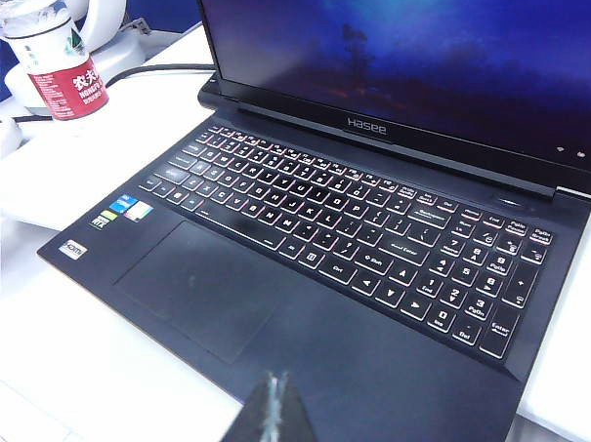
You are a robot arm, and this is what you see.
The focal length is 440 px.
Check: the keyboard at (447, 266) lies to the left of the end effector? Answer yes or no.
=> No.
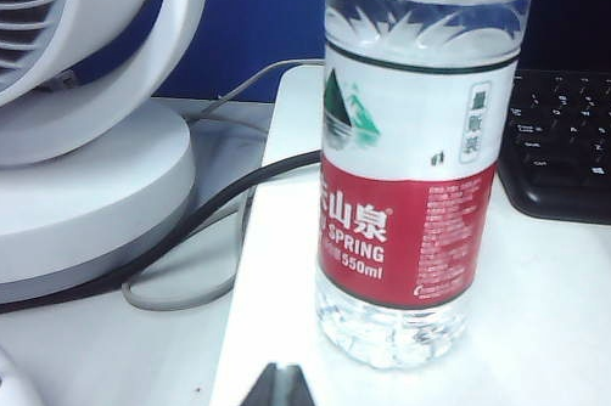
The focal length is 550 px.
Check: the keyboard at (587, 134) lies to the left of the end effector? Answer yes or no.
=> No.
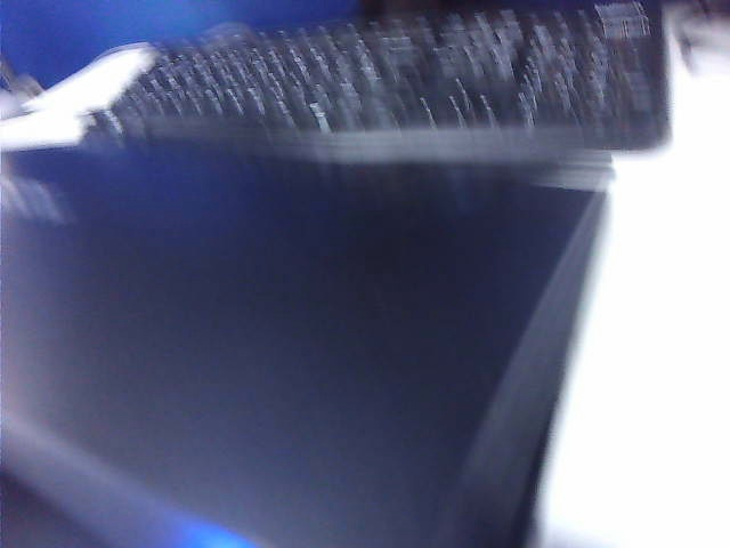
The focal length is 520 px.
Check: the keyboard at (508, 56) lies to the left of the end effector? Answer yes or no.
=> No.
